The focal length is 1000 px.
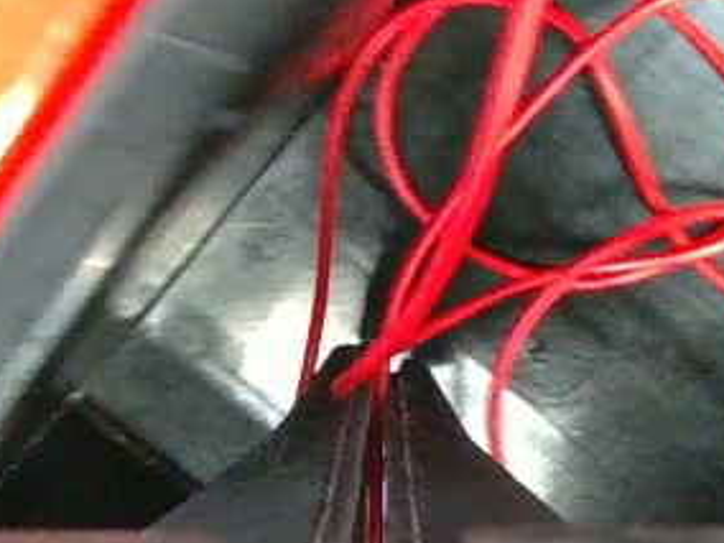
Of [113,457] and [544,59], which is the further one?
[113,457]

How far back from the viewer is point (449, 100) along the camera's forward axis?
5.58 inches

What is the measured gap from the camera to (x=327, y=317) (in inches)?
6.25

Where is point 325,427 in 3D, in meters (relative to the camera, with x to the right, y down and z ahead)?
(-0.004, 0.017, 0.110)

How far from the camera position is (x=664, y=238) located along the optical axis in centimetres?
14.2

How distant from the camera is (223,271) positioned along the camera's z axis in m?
0.160

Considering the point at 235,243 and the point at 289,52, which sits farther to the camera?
the point at 235,243

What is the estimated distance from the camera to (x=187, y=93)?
6.7 cm

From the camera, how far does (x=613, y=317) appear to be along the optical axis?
0.488 feet

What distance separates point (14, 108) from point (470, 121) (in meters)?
0.082

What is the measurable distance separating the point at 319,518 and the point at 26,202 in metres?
0.036

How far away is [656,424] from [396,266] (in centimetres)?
4.7

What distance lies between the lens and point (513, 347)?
0.149m

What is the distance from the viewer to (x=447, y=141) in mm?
144

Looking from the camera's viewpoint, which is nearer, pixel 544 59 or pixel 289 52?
pixel 289 52

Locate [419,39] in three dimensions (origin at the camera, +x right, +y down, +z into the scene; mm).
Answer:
(8, -32, 138)

